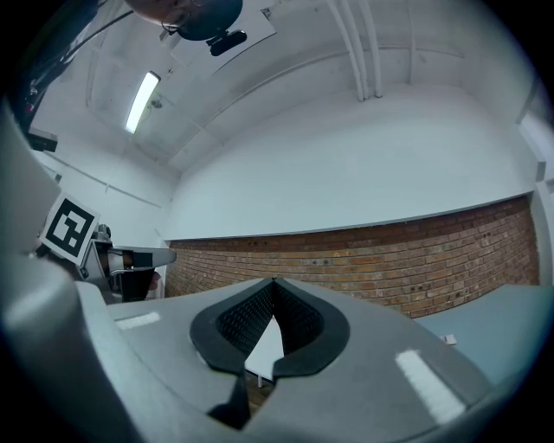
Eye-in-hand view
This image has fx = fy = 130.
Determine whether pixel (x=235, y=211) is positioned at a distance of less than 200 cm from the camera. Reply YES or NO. YES
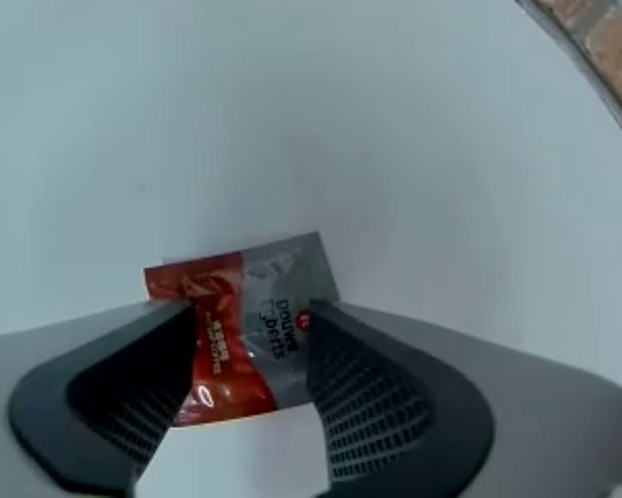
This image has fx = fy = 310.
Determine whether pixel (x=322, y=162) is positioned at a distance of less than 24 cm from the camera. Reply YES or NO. YES
